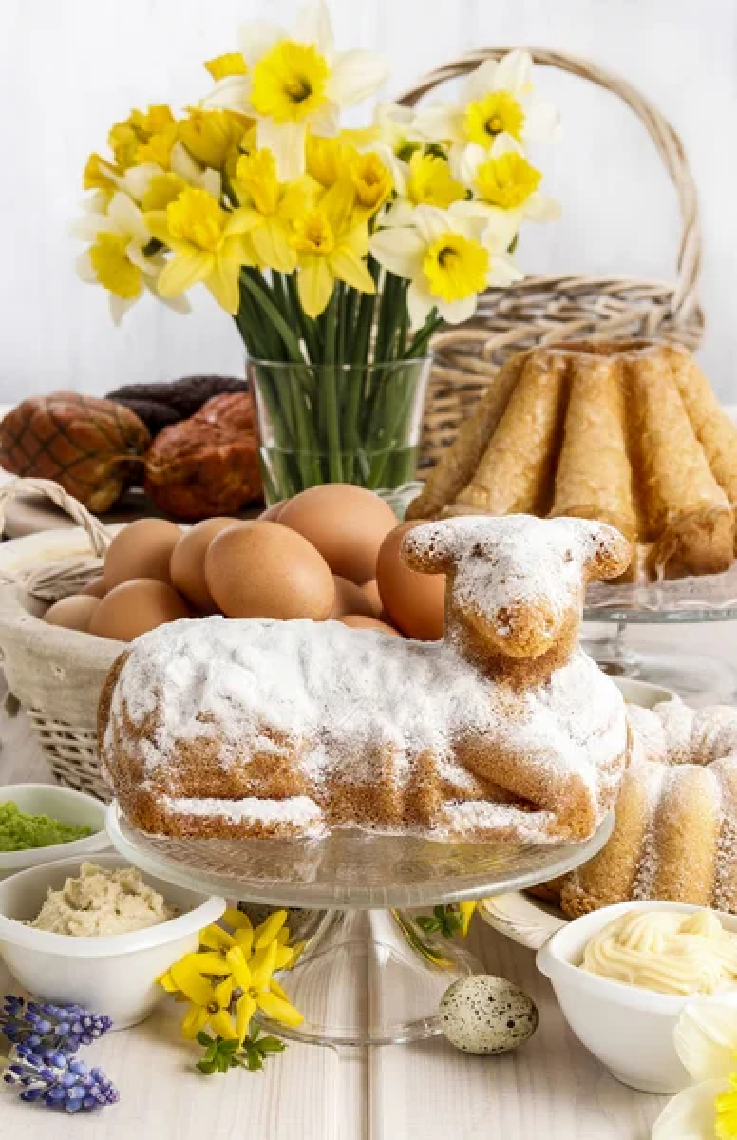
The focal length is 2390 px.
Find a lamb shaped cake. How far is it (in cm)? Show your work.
Position in the image: (384, 705)
Endpoints: (103, 762), (597, 667)
Apparent span = sqrt((597 - 103)**2 + (762 - 667)**2) = 503 px
Real span ~ 21.3 cm
Distance = focal length * real span / apparent span = 2390 * 21.3 / 503 = 101.2 cm
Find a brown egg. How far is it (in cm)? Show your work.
Position in the image: (268, 572)
Endpoints: (206, 555), (333, 593)
Apparent span = sqrt((333 - 206)**2 + (593 - 555)**2) = 133 px
Real span ~ 6.3 cm
Distance = focal length * real span / apparent span = 2390 * 6.3 / 133 = 113.2 cm
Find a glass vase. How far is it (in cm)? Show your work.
Position in the image: (339, 422)
Endpoints: (259, 432), (422, 415)
Apparent span = sqrt((422 - 259)**2 + (432 - 415)**2) = 164 px
Real span ~ 10.1 cm
Distance = focal length * real span / apparent span = 2390 * 10.1 / 164 = 147.2 cm
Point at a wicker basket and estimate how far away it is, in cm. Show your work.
Position in the image: (561, 291)
Endpoints: (428, 466), (656, 113)
Apparent span = sqrt((656 - 428)**2 + (466 - 113)**2) = 420 px
Real span ~ 31.1 cm
Distance = focal length * real span / apparent span = 2390 * 31.1 / 420 = 177.0 cm
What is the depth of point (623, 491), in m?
1.312
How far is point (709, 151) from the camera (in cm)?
243.1
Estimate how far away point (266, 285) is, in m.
1.431
